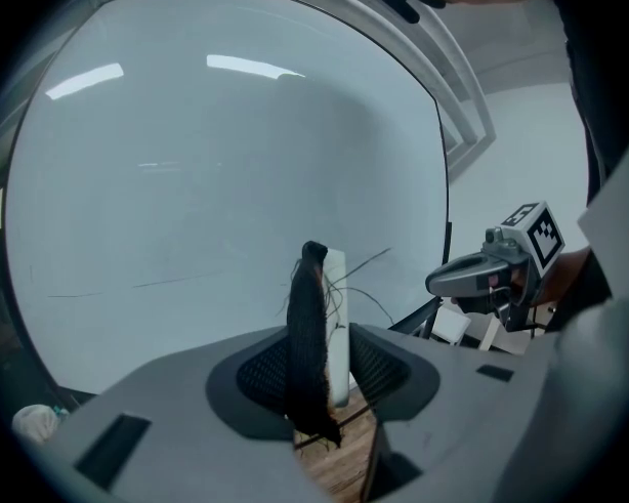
[INFO] farther of the point at x=354, y=167 and the point at x=419, y=292: point at x=419, y=292
[INFO] nearer of the point at x=269, y=185 and the point at x=426, y=184: point at x=269, y=185
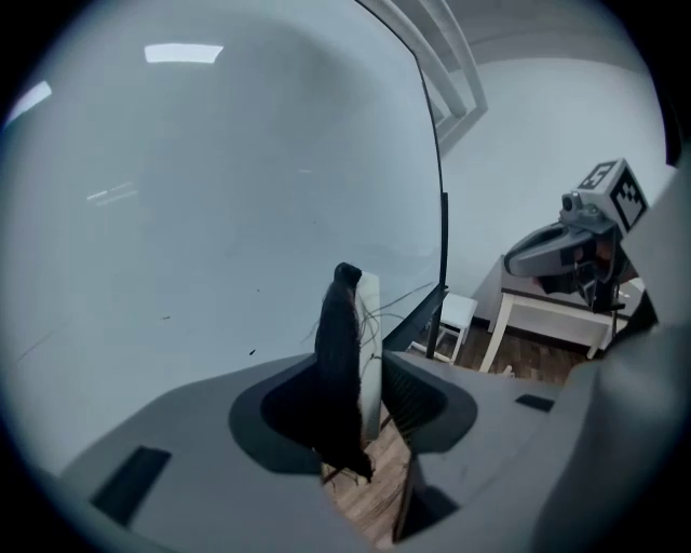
[INFO] farther of the point at x=430, y=235 and the point at x=388, y=154: point at x=430, y=235
[INFO] nearer of the point at x=209, y=336 and the point at x=400, y=250: point at x=209, y=336
